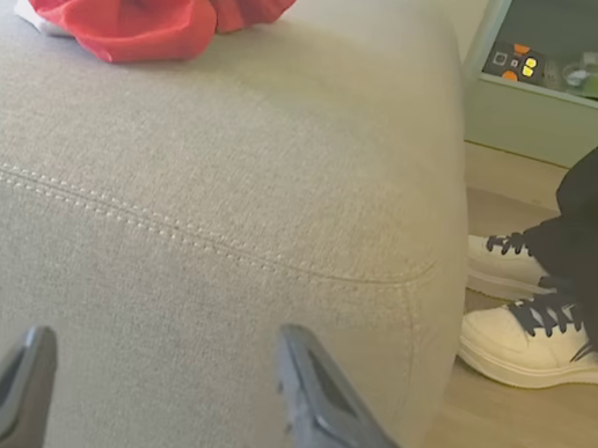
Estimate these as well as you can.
Which is further into the scene, the surface at 354,220 or the surface at 383,71?
A: the surface at 383,71 B: the surface at 354,220
A
Which is further into the scene, the surface at 494,178 or the surface at 367,200?
A: the surface at 494,178 B: the surface at 367,200
A
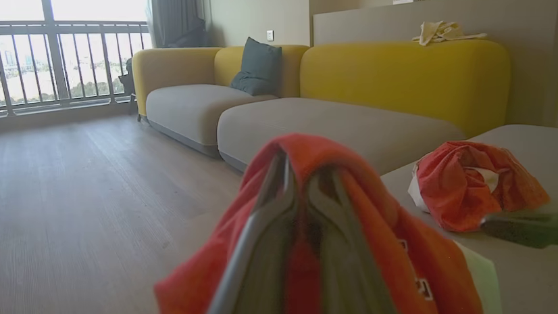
Which is further into the scene, the surface at 527,55 or the surface at 164,45?
A: the surface at 164,45 B: the surface at 527,55
A
Which is further into the scene, the surface at 70,44 or the surface at 198,227?
A: the surface at 70,44 B: the surface at 198,227
A
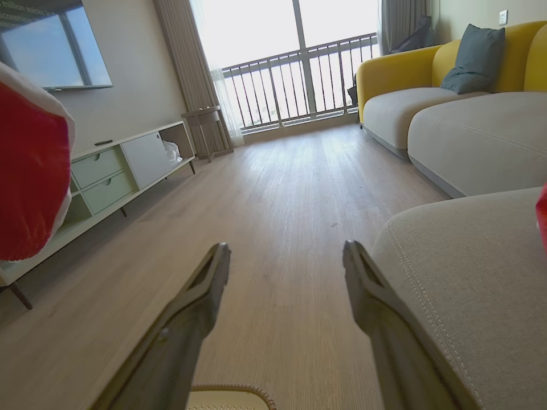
Which is further into the scene, the surface at 63,349 or the surface at 8,307?
A: the surface at 8,307 B: the surface at 63,349
A
Which is further into the scene, the surface at 59,347 or the surface at 173,91?
A: the surface at 59,347 B: the surface at 173,91
B
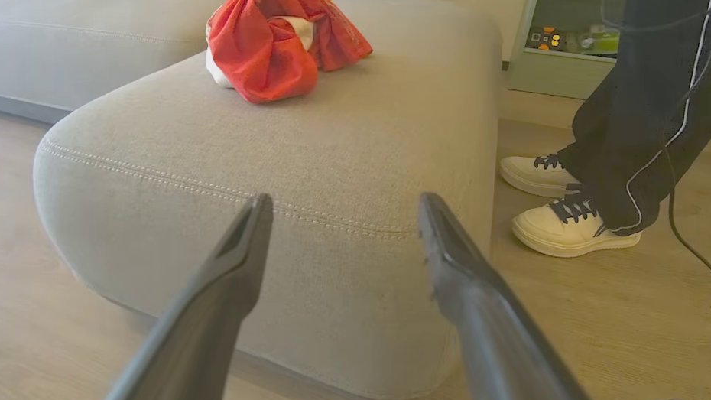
Which is further into the scene, the surface at 367,262 or the surface at 702,175?
A: the surface at 367,262 B: the surface at 702,175
B
Which is further into the scene, the surface at 250,0 or the surface at 591,357?
A: the surface at 591,357 B: the surface at 250,0
A
